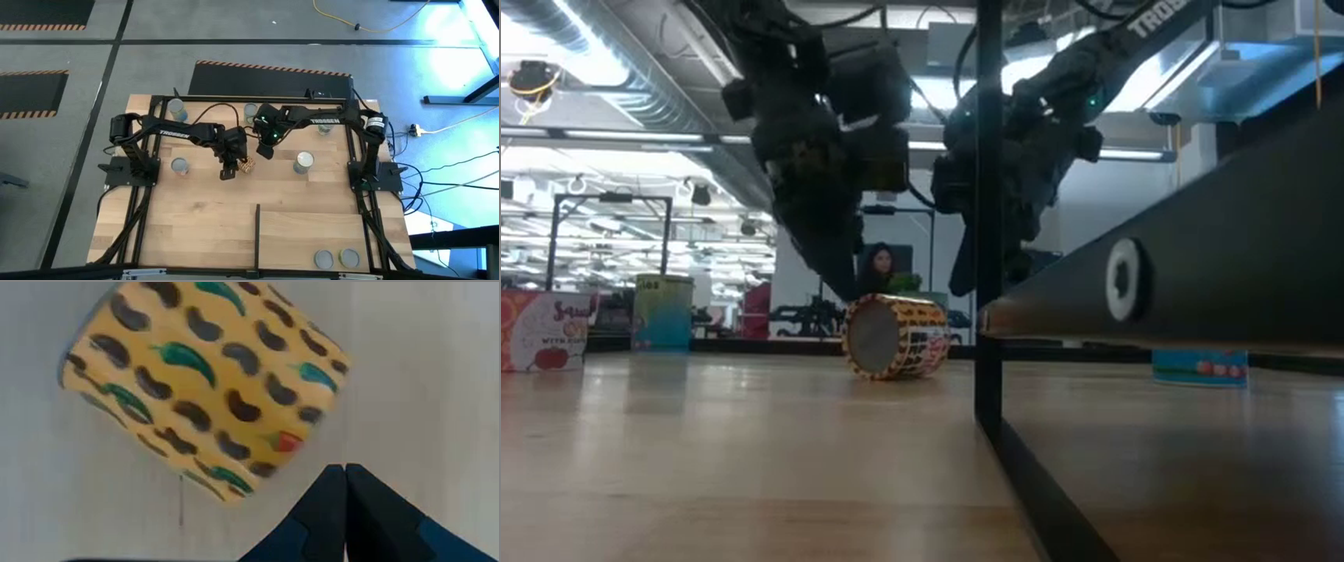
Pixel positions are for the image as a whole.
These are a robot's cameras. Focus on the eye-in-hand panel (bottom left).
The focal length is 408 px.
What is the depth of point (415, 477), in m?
0.180
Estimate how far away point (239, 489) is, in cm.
10.6
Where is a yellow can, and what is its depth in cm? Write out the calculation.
Pixel: (205, 380)
Edge pixels: (113, 287), (295, 452)
Span in pixels = √((295 − 113)² + (452 − 287)²) = 246 px
True span ≈ 5.7 cm
Distance from the camera = focal length × true span / span in pixels = 408 × 5.7 / 246 = 9.5 cm
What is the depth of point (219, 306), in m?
0.098
